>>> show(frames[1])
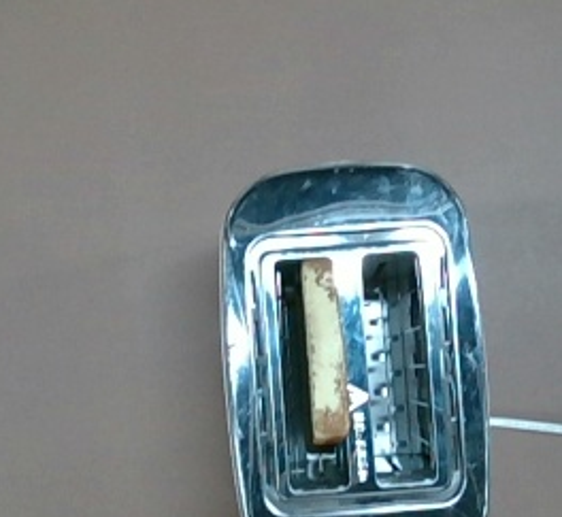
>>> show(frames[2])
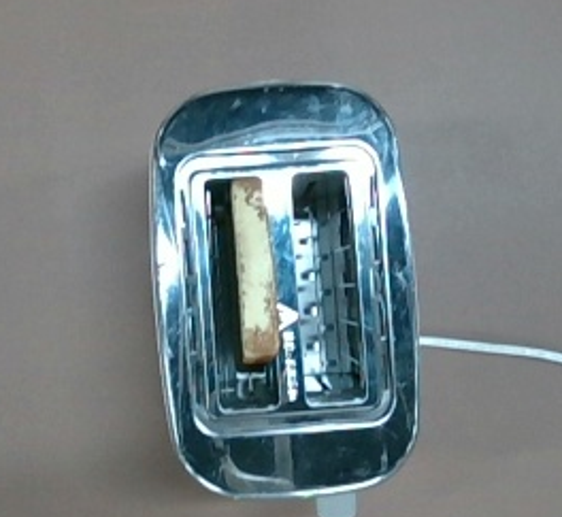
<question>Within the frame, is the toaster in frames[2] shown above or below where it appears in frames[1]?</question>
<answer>above</answer>
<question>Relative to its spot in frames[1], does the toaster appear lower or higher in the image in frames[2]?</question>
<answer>higher</answer>
